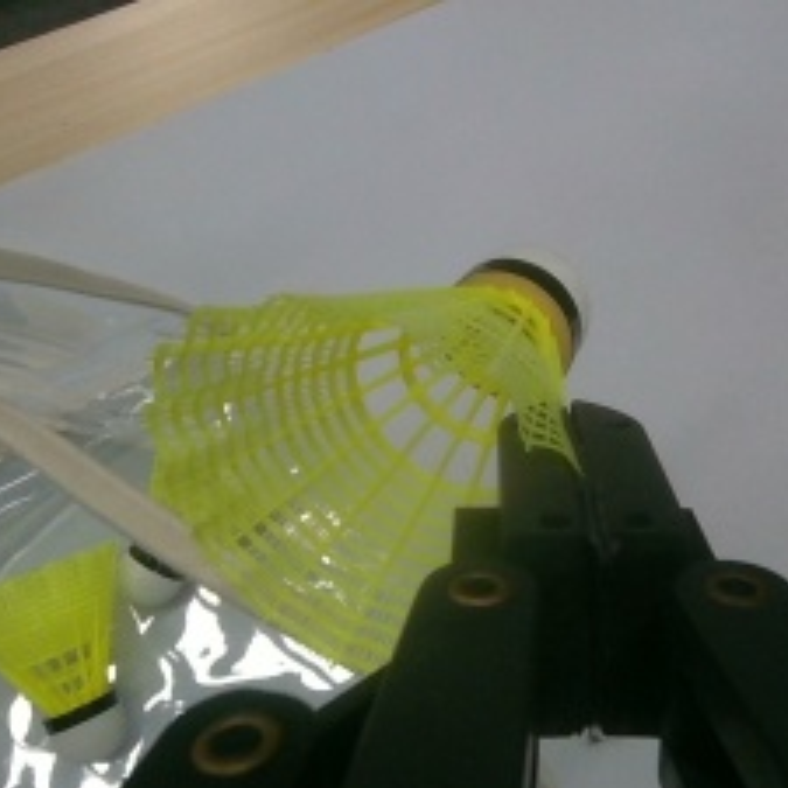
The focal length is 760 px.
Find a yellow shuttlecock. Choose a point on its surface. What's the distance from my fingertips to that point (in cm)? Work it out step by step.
Where the fingertips would meet: pixel (556, 470), depth: about 11.4 cm
Yellow shuttlecock: pixel (33, 621), depth: about 28.6 cm
Ahead = object depth - fingertip depth = 28.6 - 11.4 = 17.2 cm
Right of the fingertips: about -18.3 cm
Down from the fingertips: about 6.9 cm
Total distance = sqrt(ahead^2 + right^2 + down^2) = sqrt(17.2^2 + (-18.3)^2 + 6.9^2) = 26.0 cm
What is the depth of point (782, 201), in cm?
47.6
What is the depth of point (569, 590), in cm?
8.1
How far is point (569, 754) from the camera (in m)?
0.341
